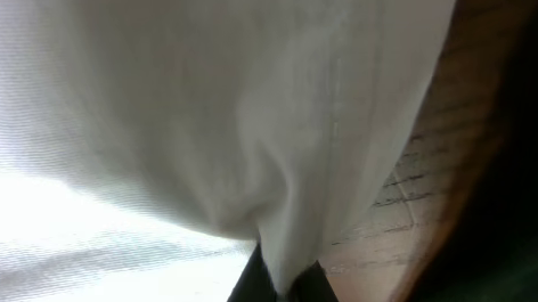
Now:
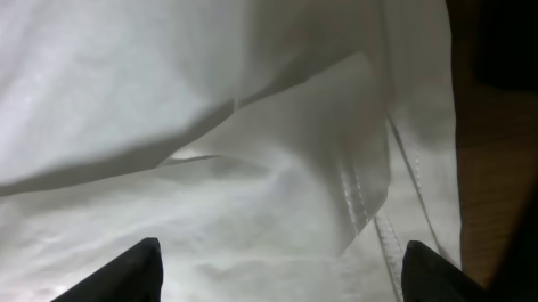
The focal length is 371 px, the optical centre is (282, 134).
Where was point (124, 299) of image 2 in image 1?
on the gripper
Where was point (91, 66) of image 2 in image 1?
out of view
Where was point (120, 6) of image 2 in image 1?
out of view
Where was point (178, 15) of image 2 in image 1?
out of view
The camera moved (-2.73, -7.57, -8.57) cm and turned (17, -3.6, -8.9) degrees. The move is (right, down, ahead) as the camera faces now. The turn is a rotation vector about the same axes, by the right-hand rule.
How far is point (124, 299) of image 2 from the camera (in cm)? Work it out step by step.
Same point in image 1: it moves with the camera, so can't triangulate
Depth by eye ~ 7.3 cm
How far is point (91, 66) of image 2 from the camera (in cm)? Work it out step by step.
Same point in image 1: out of view, so can't triangulate
Depth by eye ~ 13.6 cm
